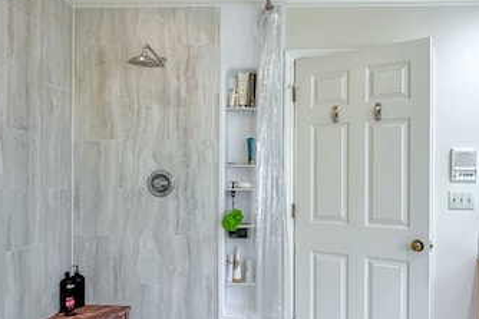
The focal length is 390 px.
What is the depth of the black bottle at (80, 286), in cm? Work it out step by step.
Opposite edges: (77, 265), (80, 307)
Real size ≈ 26.2 cm
Size in pixels = √((80 − 77)² + (307 − 265)²) = 42 px
Distance = focal length × real size ÷ size in pixels = 390 × 26.2 ÷ 42 = 243.3 cm
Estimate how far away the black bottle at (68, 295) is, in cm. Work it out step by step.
Opposite edges: (67, 271), (67, 314)
Real size ≈ 25.6 cm
Size in pixels = 314 − 271 = 43 px
Distance = focal length × real size ÷ size in pixels = 390 × 25.6 ÷ 43 = 232.2 cm
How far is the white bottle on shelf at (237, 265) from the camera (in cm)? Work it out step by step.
Opposite edges: (237, 247), (237, 283)
Real size ≈ 22.8 cm
Size in pixels = 283 − 247 = 36 px
Distance = focal length × real size ÷ size in pixels = 390 × 22.8 ÷ 36 = 247.0 cm
